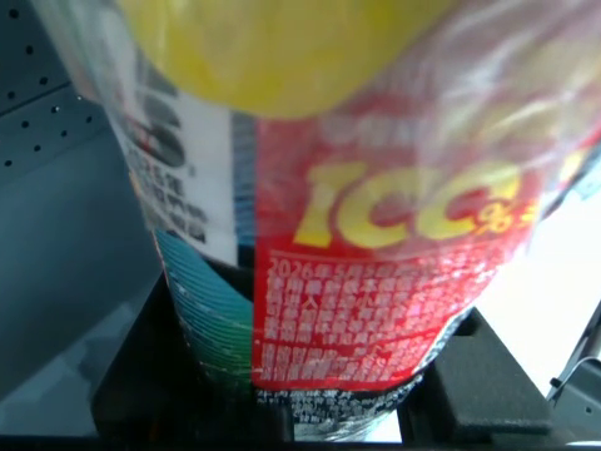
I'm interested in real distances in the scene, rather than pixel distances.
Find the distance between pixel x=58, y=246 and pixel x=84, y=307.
roughly 54 mm
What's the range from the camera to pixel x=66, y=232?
Looks like 281 mm.
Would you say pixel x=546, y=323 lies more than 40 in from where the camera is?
no
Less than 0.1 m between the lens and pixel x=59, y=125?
no
